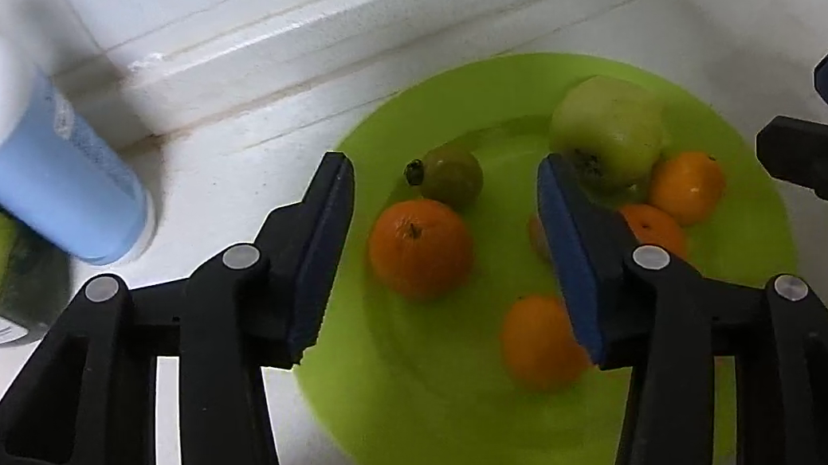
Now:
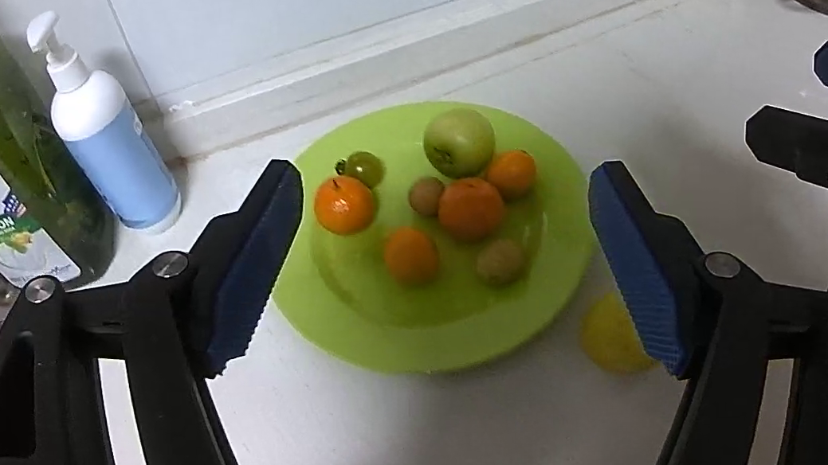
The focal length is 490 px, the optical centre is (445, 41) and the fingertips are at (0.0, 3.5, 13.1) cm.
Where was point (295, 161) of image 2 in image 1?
[347, 152]
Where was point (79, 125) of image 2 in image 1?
out of view
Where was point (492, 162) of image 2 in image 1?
[661, 173]
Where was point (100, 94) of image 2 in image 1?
out of view
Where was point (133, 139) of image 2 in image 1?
[58, 146]
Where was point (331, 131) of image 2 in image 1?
[387, 102]
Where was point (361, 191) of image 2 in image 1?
[445, 219]
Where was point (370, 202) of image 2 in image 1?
[459, 237]
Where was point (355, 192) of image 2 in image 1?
[436, 220]
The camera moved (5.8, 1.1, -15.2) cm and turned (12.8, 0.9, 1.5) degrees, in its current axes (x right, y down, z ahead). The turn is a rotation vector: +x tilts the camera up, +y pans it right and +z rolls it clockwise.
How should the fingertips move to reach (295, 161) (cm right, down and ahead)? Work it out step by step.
In image 1: (347, 152)
Lens distortion: small
Without the rotation = (347, 152) rotated by (-12.8, -0.9, -1.5) degrees = (335, 279)
Parallax in y = 279 − 161 = 118 px
Pixels from centre = 279 − 41 = 238 px
Depth = (focal length × move down − pixels from centre × move ahead) / parallax = (490 × 1.1 − 238 × (-15.2)) / 118 = (539 − (-3617.6)) / 118 = 4156.6 / 118 = 35.2 cm
Right of the camera ≈ -11.4 cm
Down from the camera ≈ 9.1 cm
Offset = (right, down, depth) − fingertips = (-11.4, 9.1, 35.2) − (0.0, 3.5, 13.1) = (-11.4, 5.6, 22.1) cm
Between the fingers? no
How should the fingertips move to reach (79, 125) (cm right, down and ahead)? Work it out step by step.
In image 1: out of view, so can't triangulate
Depth ≈ 24.9 cm
Right of the camera ≈ -23.7 cm
Down from the camera ≈ 5.4 cm
Offset = (right, down, depth) − fingertips = (-23.7, 5.4, 24.9) − (0.0, 3.5, 13.1) = (-23.7, 1.9, 11.8) cm
Between the fingers? no
